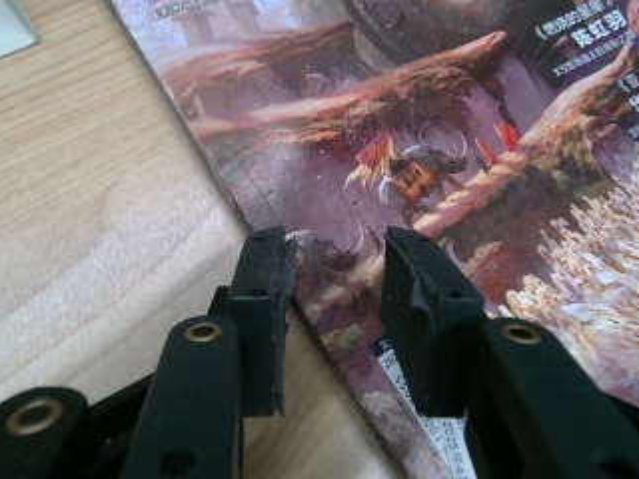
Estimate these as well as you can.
I need the actual distance from the magazine near [470, 150] to point [314, 300], not the on-screen one. [centimeters] No need to be exact. Tell me briefly. Roughly 8 cm in a straight line.
Find the difference in distance from the camera, the magazine near [470, 150] versus point [356, 446]. [centimeters] No need to be exact. Tell me briefly. Roughly 4 cm farther from the camera.
I want to know how far point [314, 300] is from the camera. [centimeters] No need to be exact. Tell me briefly. It's roughly 10 cm from the lens.
In terms of depth, which comes first from the camera: point [272, 46] or point [342, 298]? Tell me briefly. The nearer one is point [342, 298].
quick check: point [374, 168] or point [526, 138] closer to cam? Tell me briefly. Point [374, 168] sits closer.
What is the distance between the camera and point [26, 68]? [centimeters] No need to be exact. Tell me briefly. 12 cm.
Based on this photo, what's the distance between point [272, 46] and point [342, 298]? [centimeters] No need to be exact. Tell me briefly. Roughly 8 cm in a straight line.
